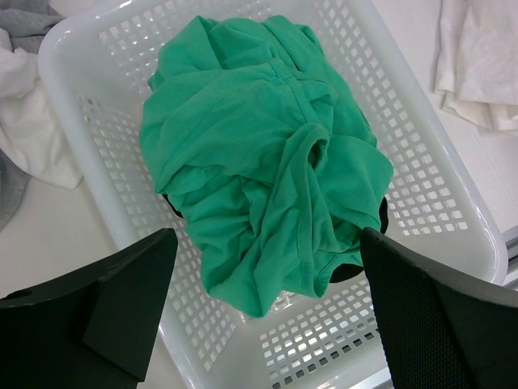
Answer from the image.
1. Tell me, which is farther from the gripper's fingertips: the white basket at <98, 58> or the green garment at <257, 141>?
the white basket
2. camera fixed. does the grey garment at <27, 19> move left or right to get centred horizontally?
right
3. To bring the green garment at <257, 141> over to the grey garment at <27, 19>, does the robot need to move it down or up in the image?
up
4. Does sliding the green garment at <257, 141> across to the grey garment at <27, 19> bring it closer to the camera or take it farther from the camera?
farther
